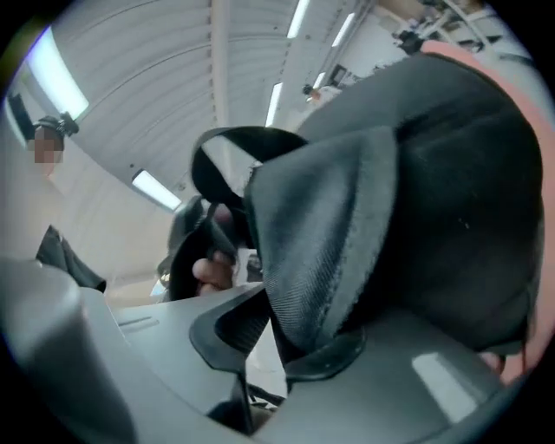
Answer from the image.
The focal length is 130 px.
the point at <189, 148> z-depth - 202.7 cm
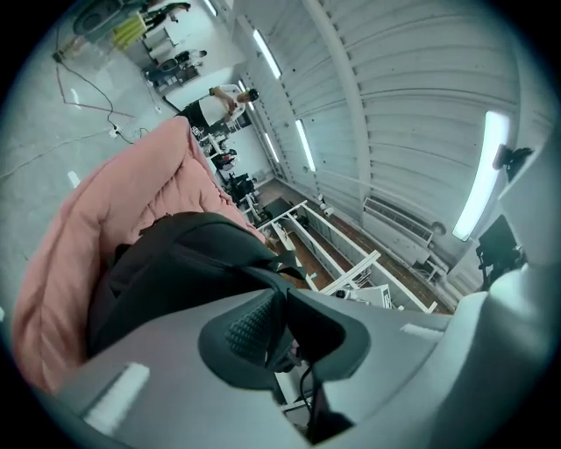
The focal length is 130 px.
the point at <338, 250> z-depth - 254.2 cm
